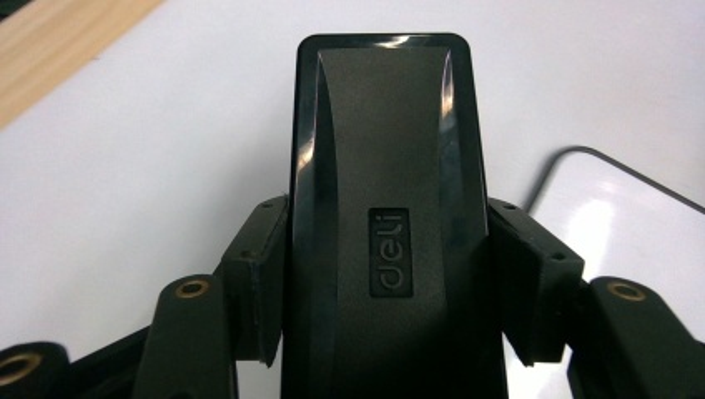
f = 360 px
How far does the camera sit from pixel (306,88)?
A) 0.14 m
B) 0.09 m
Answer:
B
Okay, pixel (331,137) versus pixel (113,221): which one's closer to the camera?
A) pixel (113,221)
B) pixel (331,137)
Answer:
B
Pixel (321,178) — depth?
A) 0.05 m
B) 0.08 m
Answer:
B
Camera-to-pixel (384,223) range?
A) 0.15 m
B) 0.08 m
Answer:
B
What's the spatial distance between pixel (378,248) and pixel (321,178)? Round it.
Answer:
0.02 m.
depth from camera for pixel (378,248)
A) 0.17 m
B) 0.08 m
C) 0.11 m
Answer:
B
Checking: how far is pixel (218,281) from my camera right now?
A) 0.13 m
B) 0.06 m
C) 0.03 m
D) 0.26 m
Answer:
B
